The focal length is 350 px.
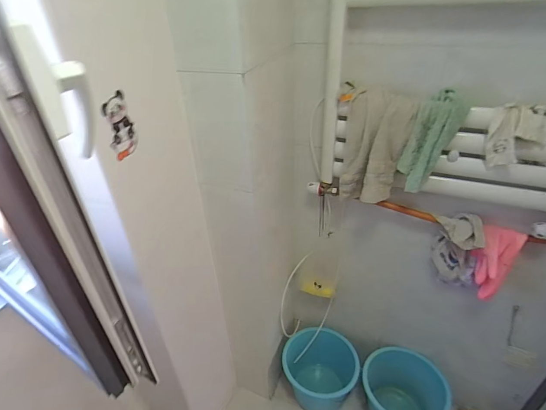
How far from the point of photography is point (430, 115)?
0.875 m

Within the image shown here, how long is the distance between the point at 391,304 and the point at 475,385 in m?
0.418

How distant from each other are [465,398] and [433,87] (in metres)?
1.268

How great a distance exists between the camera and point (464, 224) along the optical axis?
3.381 ft

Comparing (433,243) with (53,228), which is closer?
(53,228)

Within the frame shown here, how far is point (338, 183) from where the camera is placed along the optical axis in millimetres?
1052

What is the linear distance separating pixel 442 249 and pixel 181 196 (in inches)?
32.23

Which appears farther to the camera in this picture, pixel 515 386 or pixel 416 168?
pixel 515 386

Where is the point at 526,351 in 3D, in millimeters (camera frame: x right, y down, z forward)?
(886, 517, 1308)

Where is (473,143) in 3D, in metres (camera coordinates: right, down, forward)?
(0.486, -0.152, 0.897)

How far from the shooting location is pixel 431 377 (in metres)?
1.394

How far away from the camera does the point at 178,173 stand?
2.948ft

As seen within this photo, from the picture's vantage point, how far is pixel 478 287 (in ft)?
3.642

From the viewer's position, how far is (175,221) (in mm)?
953

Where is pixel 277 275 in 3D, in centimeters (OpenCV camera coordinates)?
(1.2, 28.4, 140.1)

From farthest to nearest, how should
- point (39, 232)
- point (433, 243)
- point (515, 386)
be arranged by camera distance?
point (515, 386) → point (433, 243) → point (39, 232)

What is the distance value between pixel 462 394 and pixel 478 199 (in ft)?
2.751

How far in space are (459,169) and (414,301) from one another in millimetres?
619

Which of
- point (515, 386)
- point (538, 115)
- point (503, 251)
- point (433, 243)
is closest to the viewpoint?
point (538, 115)

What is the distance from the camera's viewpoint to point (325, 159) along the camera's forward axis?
3.519ft

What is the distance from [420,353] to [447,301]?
0.297 m

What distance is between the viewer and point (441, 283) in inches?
48.42
